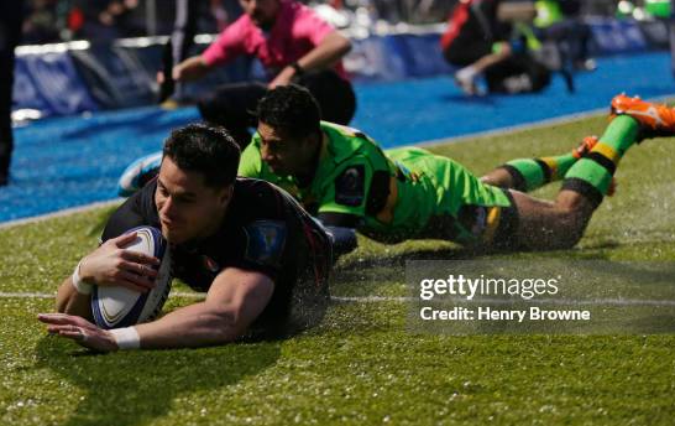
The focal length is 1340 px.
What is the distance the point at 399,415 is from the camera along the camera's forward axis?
4.26 m

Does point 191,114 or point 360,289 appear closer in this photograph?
point 360,289

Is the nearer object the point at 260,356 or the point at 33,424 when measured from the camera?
the point at 33,424

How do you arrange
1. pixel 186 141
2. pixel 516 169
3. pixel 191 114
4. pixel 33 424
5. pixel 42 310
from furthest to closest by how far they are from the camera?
pixel 191 114
pixel 516 169
pixel 42 310
pixel 186 141
pixel 33 424

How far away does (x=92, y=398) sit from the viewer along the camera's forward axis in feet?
14.6

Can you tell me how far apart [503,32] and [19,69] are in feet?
21.2

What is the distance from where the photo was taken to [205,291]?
5.54 m

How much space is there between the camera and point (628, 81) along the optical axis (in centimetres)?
1968

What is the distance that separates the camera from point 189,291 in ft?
20.6

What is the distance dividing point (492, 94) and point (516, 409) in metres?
14.0

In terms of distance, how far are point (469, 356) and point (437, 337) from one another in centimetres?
32

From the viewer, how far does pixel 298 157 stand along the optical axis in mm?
6184

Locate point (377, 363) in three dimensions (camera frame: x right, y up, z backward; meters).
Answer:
(0.15, -0.55, -4.91)

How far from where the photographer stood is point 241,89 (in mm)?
8643

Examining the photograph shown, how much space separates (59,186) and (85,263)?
5.72 m

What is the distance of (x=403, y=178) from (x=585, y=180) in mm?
1320

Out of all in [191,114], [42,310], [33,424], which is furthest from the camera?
[191,114]

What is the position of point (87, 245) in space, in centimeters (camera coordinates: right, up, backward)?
(-146, -19, -779)

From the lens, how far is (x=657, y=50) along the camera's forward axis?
1041 inches

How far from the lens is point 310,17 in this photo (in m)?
9.42

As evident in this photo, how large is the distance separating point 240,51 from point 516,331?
189 inches

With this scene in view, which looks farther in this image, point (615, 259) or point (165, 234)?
point (615, 259)

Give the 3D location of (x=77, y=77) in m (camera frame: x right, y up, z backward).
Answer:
(-3.00, 1.56, -15.43)
